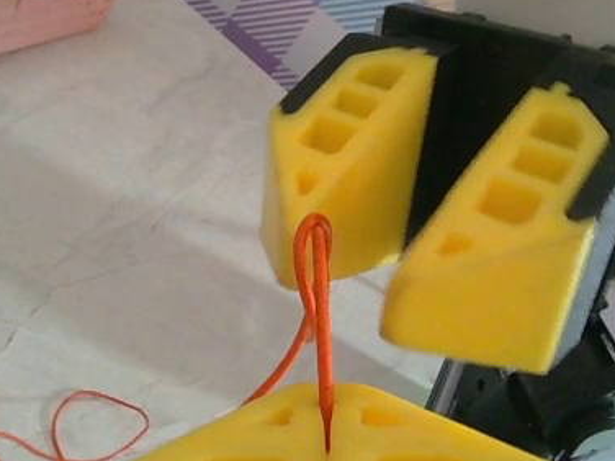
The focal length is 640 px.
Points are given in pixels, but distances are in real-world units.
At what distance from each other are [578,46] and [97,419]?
1.037ft

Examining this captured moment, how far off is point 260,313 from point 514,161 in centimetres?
37.6

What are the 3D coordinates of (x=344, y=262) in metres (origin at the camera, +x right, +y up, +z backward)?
(0.008, -0.007, -0.143)

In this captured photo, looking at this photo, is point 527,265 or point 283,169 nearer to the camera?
point 527,265

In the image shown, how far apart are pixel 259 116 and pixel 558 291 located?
0.572 m

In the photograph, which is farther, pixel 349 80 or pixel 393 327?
pixel 349 80

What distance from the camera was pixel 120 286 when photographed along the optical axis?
1.402 feet

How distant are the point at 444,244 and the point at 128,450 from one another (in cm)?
30.2

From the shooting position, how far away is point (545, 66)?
151mm

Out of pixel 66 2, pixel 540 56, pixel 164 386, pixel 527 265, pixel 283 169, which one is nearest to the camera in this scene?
pixel 527 265

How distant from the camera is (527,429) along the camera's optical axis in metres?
0.442

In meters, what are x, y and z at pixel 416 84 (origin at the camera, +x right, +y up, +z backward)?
(0.025, 0.033, -0.143)

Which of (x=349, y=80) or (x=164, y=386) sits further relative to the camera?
(x=164, y=386)

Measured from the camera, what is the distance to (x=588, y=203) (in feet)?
0.363

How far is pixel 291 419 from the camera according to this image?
82mm

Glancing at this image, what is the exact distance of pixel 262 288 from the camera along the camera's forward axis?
500 mm

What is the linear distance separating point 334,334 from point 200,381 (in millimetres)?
132

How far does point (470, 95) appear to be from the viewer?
0.165 meters

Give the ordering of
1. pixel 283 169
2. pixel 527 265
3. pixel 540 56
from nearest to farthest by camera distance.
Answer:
pixel 527 265 < pixel 283 169 < pixel 540 56

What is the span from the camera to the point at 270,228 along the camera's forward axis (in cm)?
12.8

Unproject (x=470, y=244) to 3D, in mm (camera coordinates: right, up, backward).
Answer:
(28, -2, -109)

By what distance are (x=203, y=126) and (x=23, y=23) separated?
17.6cm

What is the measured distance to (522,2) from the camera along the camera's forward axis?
0.515 ft
